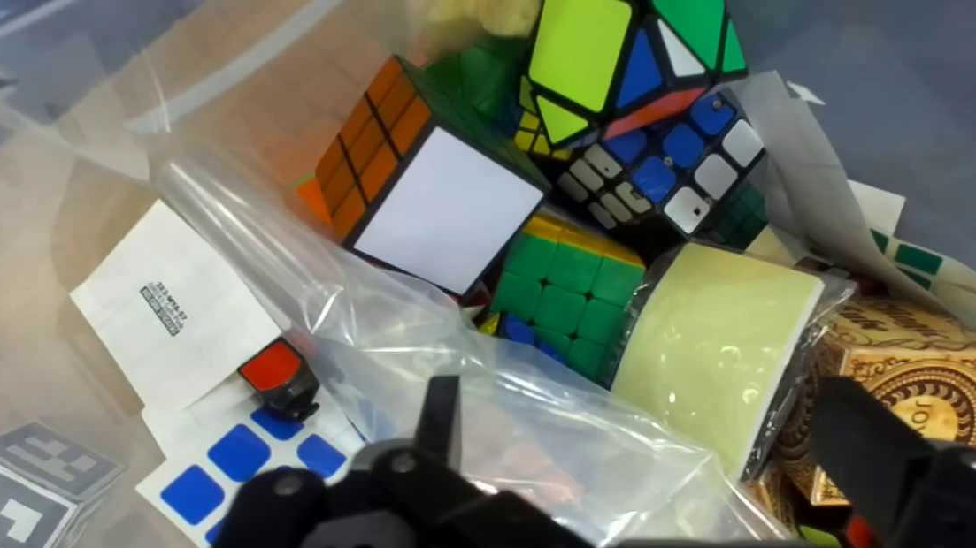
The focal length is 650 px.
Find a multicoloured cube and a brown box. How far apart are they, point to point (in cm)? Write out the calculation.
Multicoloured cube: at (434, 188), depth ≈ 21.7 cm
Brown box: at (930, 365), depth ≈ 20.4 cm
Offset in the image plane ≈ 16.8 cm
Depth offset = 21.7 - 20.4 = 1.3 cm
Distance = sqrt(offset in the image plane^2 + depth offset^2) = sqrt(16.8^2 + 1.3^2) = 16.9 cm
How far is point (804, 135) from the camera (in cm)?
23.6
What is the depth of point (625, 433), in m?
0.219
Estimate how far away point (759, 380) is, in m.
0.219
